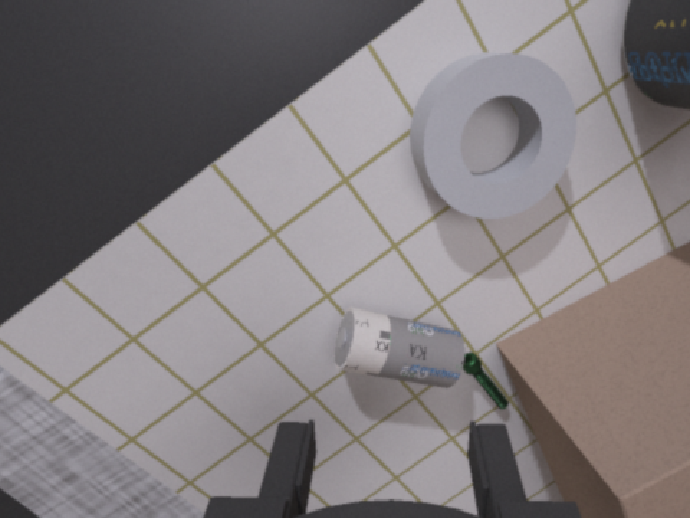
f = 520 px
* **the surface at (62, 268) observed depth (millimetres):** 954
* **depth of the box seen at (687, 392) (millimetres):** 175
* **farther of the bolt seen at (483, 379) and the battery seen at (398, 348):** bolt
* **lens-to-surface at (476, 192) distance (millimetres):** 192
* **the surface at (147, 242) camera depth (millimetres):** 200
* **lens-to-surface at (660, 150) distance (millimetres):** 218
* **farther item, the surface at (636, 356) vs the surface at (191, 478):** surface at (191, 478)
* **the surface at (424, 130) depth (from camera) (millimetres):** 181
